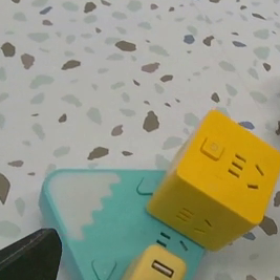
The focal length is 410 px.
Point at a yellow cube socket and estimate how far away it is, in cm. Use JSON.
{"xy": [213, 178], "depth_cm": 23.7}
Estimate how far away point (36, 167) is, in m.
0.32
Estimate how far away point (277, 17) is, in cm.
50.2
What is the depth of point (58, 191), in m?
0.26
